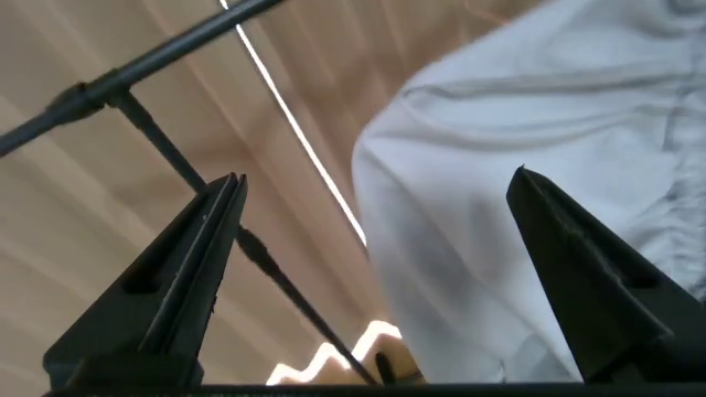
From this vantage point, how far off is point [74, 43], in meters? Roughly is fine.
0.59 m
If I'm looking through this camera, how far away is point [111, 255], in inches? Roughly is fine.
34 in
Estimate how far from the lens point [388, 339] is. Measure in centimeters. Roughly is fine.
125 cm
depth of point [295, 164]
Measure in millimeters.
809 mm
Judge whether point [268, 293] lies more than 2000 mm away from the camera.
no
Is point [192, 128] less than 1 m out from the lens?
yes
